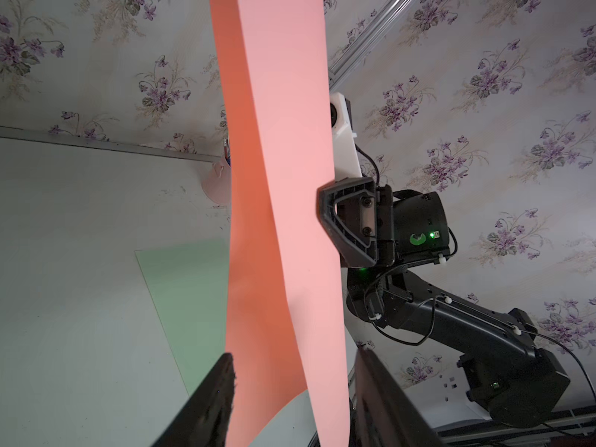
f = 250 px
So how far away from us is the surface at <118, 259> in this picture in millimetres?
About 443 mm.
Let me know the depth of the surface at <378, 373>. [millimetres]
Somewhere near 79 mm.
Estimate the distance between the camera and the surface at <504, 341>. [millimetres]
The camera is 306 mm from the surface at <504, 341>.
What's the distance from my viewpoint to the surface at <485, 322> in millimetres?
Maybe 316 mm.
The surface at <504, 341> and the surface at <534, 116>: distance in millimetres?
It's about 560 mm.
